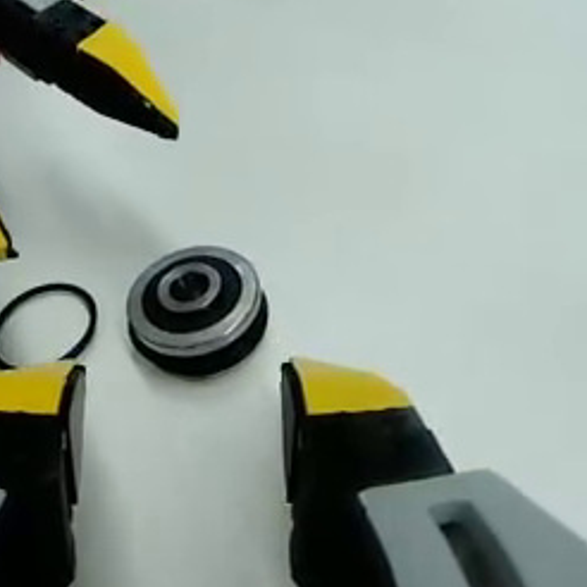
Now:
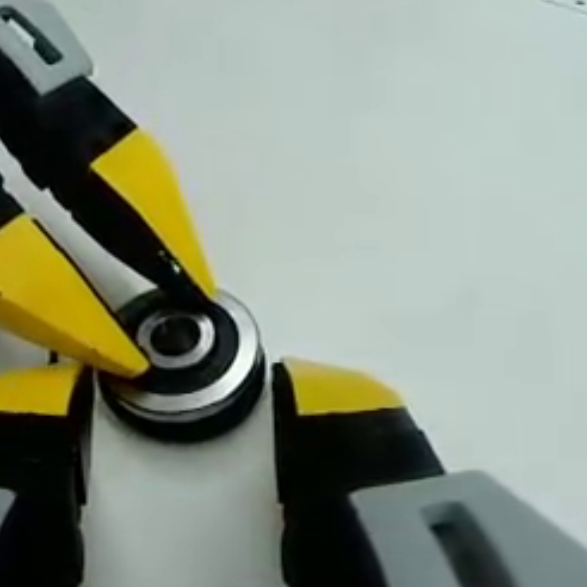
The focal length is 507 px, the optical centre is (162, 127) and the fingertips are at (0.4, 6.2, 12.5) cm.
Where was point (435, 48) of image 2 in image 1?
[436, 33]
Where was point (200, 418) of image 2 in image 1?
[209, 351]
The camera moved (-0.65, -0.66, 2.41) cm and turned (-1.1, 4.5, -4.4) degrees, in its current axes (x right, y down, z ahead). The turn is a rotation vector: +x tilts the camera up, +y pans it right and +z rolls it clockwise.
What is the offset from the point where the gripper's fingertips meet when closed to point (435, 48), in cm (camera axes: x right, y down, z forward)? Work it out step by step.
In image 1: (436, 33)
Lens distortion: too large to triangulate
Depth ≈ 28.2 cm
Right of the camera ≈ 17.1 cm
Down from the camera ≈ -4.9 cm
From the fingertips = (right, down, depth) − fingertips = (17.1, -4.9, 28.2) − (0.4, 6.2, 12.5) = (16.7, -11.1, 15.7) cm
Would the fingertips close on that exact spot? no
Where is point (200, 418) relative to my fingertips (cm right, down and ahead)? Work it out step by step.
In image 1: (209, 351)
Lens distortion: too large to triangulate
Depth ≈ 10.6 cm
Right of the camera ≈ 0.9 cm
Down from the camera ≈ 6.9 cm
From the fingertips = (right, down, depth) − fingertips = (0.9, 6.9, 10.6) − (0.4, 6.2, 12.5) = (0.5, 0.7, -1.9) cm
Would the fingertips close on that exact spot? yes
